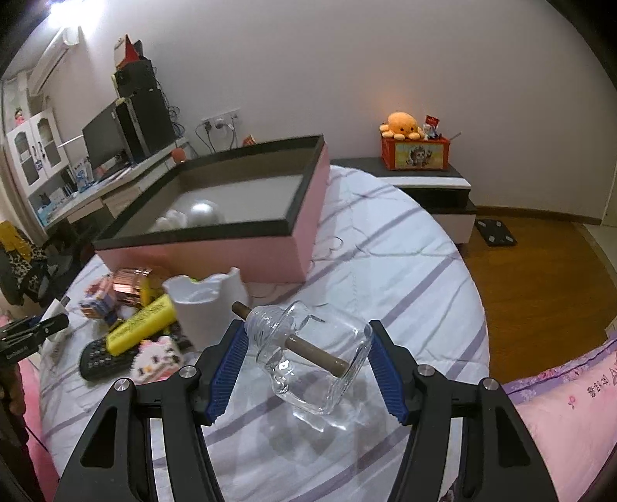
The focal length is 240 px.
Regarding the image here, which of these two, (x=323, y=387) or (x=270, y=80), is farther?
(x=270, y=80)

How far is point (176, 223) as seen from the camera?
217mm

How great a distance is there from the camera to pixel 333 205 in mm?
271

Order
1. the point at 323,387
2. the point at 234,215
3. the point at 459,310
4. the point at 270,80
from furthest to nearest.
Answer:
the point at 270,80
the point at 234,215
the point at 459,310
the point at 323,387

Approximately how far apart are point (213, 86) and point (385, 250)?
1356mm

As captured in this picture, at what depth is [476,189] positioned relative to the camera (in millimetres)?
1246

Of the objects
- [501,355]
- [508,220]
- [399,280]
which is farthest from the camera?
[508,220]

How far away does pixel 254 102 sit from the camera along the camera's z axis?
108.9cm

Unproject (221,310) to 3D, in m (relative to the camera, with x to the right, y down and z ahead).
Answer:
(-0.052, 0.035, 0.133)

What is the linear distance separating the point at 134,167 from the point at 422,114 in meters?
1.489

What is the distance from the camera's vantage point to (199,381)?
67mm

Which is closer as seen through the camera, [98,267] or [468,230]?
[98,267]

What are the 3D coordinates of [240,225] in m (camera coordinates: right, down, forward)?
(-0.048, -0.019, 0.165)

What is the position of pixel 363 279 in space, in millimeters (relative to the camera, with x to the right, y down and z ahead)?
(42, 22, 180)

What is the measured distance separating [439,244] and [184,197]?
0.404m

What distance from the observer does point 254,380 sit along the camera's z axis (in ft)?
0.428

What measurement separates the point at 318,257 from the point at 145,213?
0.297 meters

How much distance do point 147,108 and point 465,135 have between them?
68.76 inches

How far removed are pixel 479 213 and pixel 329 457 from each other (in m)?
1.736

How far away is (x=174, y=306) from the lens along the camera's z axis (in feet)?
0.439

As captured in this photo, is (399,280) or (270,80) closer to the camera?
(399,280)

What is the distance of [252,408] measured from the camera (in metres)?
0.115

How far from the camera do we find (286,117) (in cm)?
114.1
